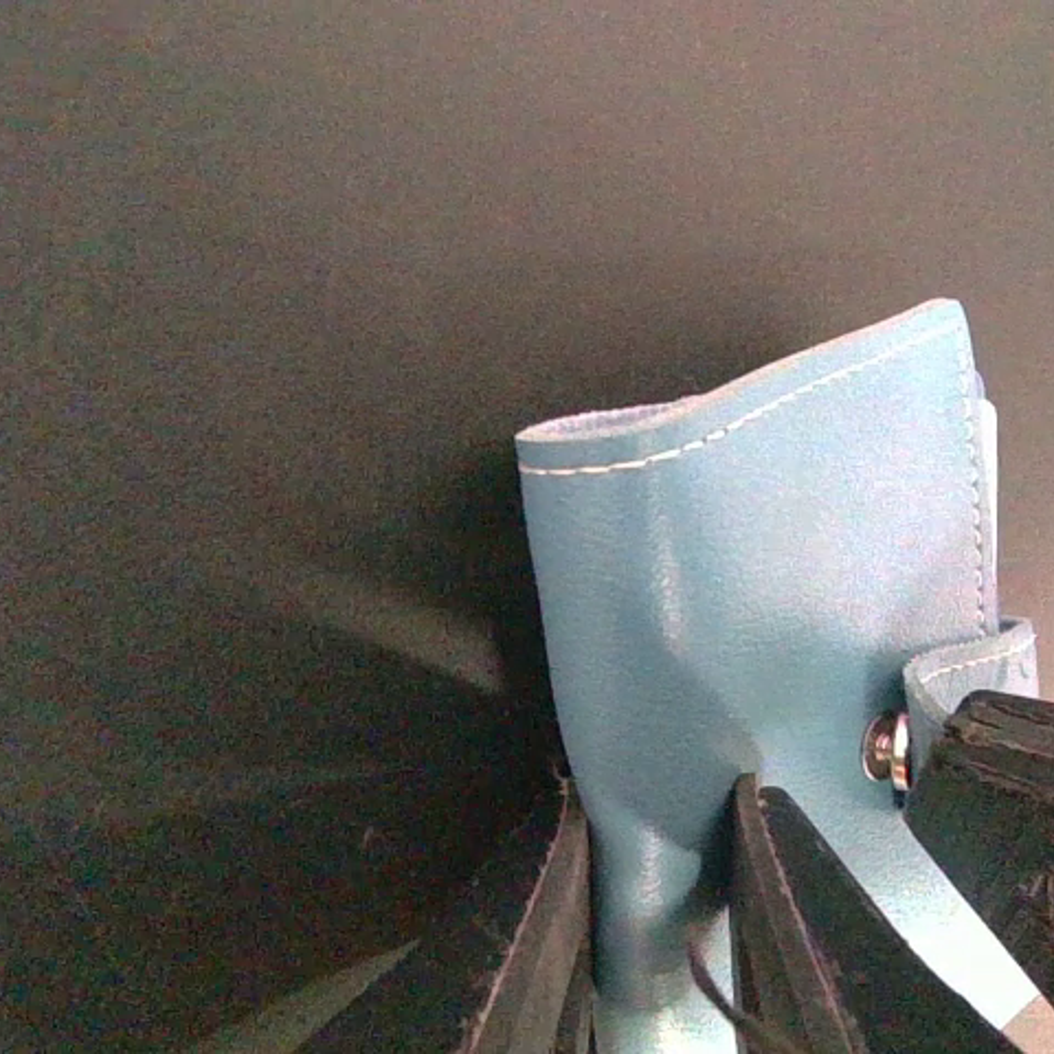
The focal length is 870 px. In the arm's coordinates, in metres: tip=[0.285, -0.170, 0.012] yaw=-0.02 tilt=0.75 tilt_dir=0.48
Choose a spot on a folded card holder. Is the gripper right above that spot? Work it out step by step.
Folded card holder: pixel (765, 662)
Going straight down, the gripper lands at: (661, 831)
Offset right in the picture ≈ 0.007 m
Offset up in the picture ≈ 0.020 m
Picture right, in the arm's axes = (cos(yaw), sin(yaw)) = (cos(-0.02), sin(-0.02)) = (1.000, -0.020)
Picture up, in the arm's axes = (-sin(yaw), cos(yaw)) = (0.020, 1.000)
Move = offset right · picture right + offset up · picture up = 0.007 · (1.000, -0.020) + 0.020 · (0.020, 1.000) = (0.007, 0.020) m
Goal = tip + move = (0.285, -0.170) + (0.007, 0.020) = (0.292, -0.150) m
Distance to move = √(0.007² + 0.020²) = 0.021 m
Lined up (within 0.02 m)? 0.021 ≥ 0.02, so no
